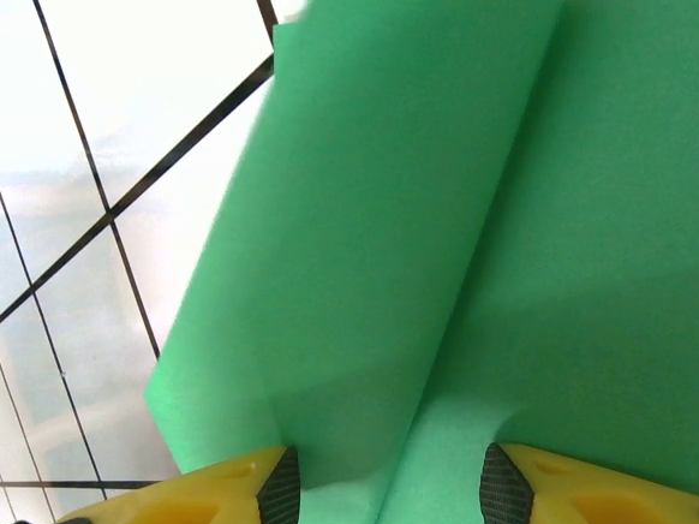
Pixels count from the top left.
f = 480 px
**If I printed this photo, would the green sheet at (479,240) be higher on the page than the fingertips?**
Yes.

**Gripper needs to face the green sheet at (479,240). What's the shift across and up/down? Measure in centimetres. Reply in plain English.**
Shift it 1.5 centimeters right and 4.4 centimeters up.

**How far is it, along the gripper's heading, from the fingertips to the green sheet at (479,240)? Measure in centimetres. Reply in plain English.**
Around 1.0 centimeters to go.

